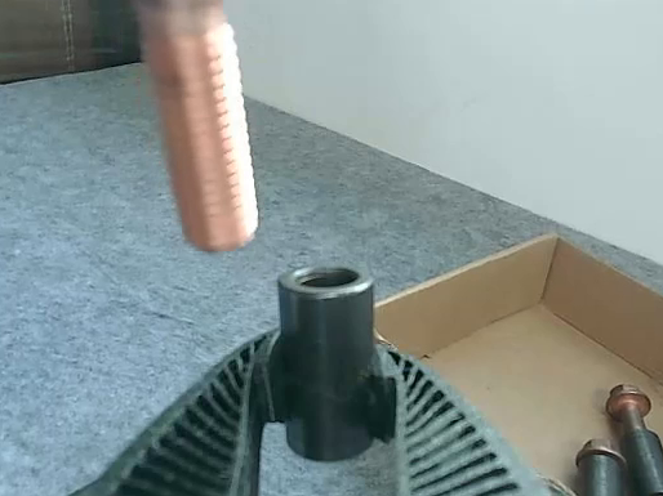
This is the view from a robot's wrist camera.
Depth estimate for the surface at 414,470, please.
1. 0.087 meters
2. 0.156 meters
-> 1. 0.087 meters
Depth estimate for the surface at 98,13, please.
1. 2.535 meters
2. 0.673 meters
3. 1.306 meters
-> 2. 0.673 meters
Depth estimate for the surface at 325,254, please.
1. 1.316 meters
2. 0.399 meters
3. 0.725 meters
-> 2. 0.399 meters
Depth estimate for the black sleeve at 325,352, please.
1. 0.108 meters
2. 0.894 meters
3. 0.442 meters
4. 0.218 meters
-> 1. 0.108 meters
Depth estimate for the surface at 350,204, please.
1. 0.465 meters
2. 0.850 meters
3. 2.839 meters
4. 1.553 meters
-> 1. 0.465 meters
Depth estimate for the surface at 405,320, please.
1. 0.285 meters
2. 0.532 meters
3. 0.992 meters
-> 1. 0.285 meters
